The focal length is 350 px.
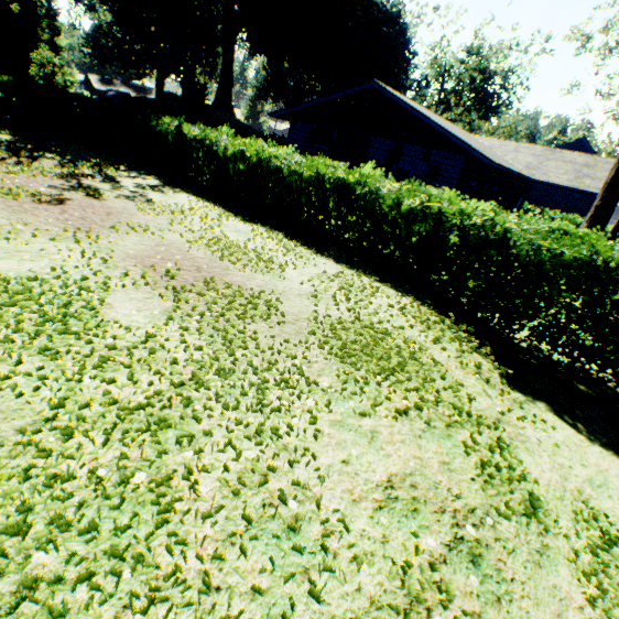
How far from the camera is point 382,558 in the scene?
301cm

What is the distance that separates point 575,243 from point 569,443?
4.58m

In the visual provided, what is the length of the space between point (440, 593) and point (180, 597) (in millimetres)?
2091

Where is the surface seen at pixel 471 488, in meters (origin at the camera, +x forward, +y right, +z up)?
(4.11, 1.83, -2.03)

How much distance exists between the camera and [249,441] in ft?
11.8

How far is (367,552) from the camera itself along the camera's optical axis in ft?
9.86

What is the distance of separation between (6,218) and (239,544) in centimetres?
873

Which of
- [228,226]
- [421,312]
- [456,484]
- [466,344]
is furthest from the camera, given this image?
[228,226]

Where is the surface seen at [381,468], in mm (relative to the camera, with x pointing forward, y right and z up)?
(3810, 758, -1698)

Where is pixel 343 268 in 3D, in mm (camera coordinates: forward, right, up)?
(9489, 870, 1107)

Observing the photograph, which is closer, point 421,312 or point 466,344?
point 466,344

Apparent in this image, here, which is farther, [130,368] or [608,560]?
[608,560]

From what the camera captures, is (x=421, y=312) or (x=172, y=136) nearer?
(x=421, y=312)

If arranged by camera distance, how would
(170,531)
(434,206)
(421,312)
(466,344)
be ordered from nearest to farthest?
1. (170,531)
2. (466,344)
3. (421,312)
4. (434,206)

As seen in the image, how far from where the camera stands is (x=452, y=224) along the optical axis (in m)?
9.03

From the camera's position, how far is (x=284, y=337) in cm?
551

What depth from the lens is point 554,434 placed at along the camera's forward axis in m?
6.33

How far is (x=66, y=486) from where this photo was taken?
2805 mm

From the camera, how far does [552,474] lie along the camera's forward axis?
535 cm

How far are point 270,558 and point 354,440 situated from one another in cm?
166

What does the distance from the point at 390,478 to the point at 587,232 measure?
28.5 feet

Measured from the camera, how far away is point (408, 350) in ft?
20.3

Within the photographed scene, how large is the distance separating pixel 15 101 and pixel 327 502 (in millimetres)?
26602
